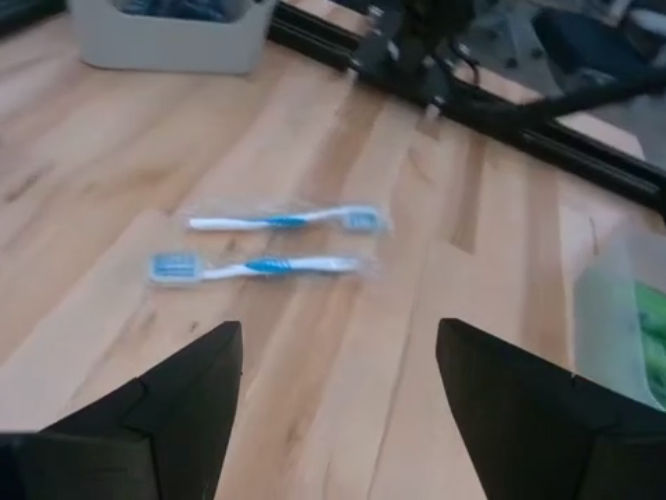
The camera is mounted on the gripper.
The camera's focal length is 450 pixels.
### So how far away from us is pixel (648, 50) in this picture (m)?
about 1.824 m

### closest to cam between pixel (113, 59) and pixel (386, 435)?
pixel (386, 435)

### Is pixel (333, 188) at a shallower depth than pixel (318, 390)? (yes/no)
no

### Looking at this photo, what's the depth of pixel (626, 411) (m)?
about 0.065 m

